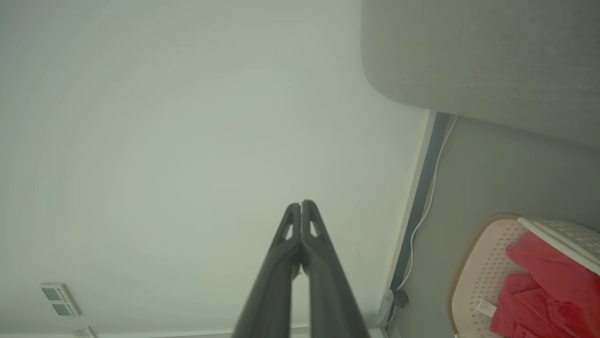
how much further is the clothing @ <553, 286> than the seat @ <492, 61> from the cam 156 mm.
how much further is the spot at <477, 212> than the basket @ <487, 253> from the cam 161 mm.
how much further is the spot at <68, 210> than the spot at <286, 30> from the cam 120 mm.
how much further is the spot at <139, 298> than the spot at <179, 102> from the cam 266 mm.
